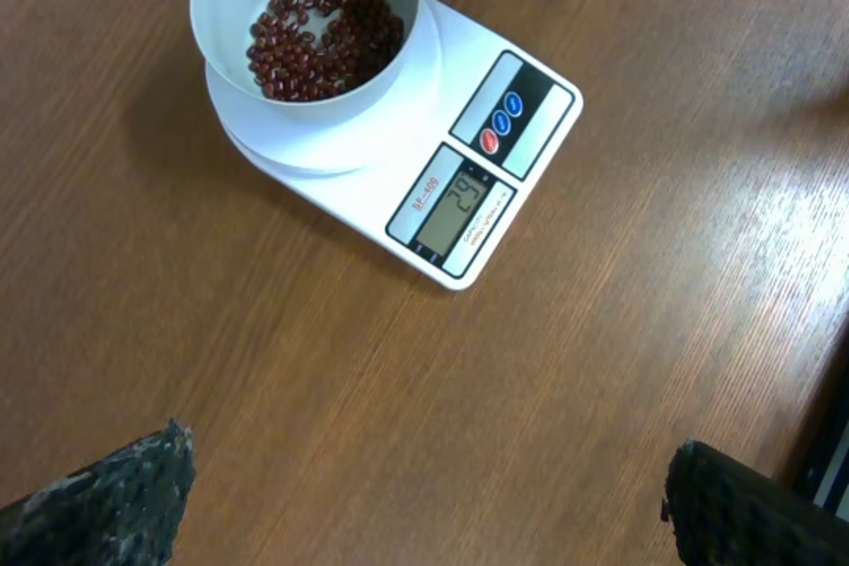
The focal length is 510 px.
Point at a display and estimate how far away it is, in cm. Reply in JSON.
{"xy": [466, 191], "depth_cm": 31.4}
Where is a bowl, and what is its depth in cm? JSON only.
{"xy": [228, 25], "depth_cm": 28.5}
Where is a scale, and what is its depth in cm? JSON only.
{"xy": [425, 170], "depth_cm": 31.3}
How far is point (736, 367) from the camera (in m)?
0.315
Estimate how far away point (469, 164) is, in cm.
31.6
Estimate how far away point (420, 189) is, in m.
0.312
